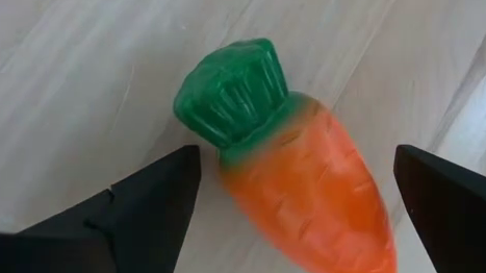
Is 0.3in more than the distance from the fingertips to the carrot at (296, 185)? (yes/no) no
